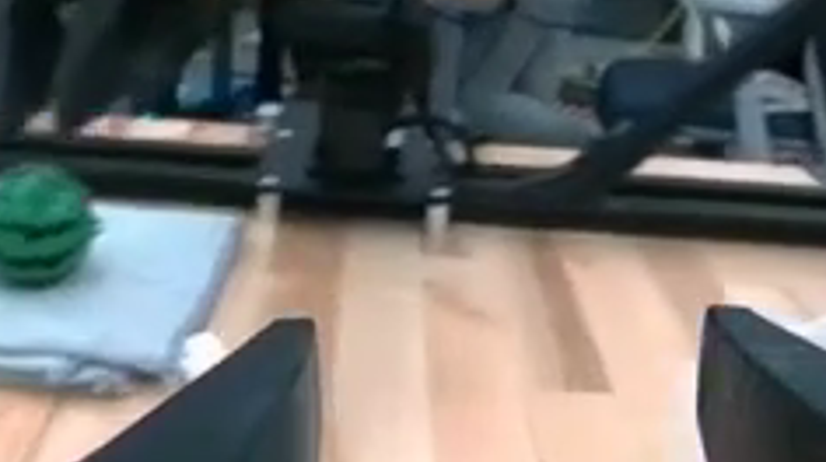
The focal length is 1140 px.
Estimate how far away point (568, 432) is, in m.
0.49
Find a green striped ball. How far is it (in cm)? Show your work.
Position in the image: (33, 225)
Edges: (35, 166), (35, 285)
Apparent span = 285 - 166 = 119 px
True span ≈ 5.9 cm
Distance = focal length * true span / apparent span = 1140 * 5.9 / 119 = 56.5 cm
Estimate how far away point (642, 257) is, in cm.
70.2
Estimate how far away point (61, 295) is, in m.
0.55
